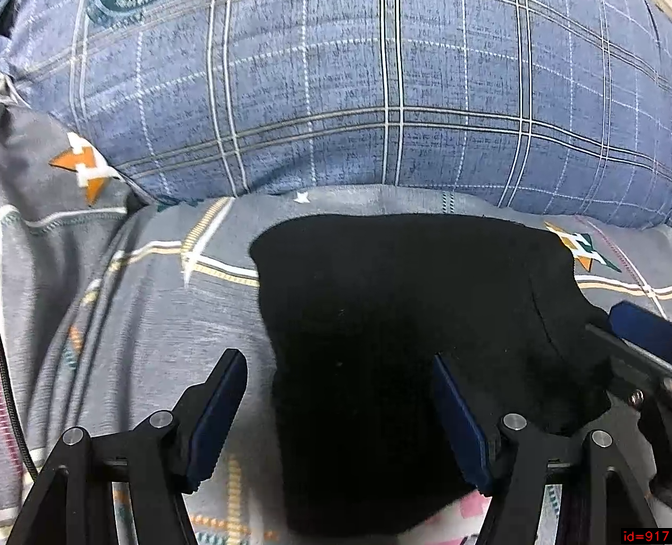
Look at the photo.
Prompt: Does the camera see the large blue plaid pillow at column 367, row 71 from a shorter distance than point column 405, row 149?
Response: yes

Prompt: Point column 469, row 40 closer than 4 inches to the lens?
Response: no

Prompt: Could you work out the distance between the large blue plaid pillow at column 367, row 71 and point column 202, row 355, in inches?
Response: 10.5 inches or so.

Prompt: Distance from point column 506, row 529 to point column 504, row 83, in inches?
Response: They're about 14.4 inches apart.

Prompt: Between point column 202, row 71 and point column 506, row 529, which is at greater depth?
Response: It's point column 202, row 71.

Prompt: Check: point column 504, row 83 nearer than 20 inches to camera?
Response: yes

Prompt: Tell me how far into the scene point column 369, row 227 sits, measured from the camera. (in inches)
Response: That's 6.4 inches.

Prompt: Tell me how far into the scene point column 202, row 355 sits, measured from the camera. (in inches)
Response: It's roughly 7.0 inches from the lens.

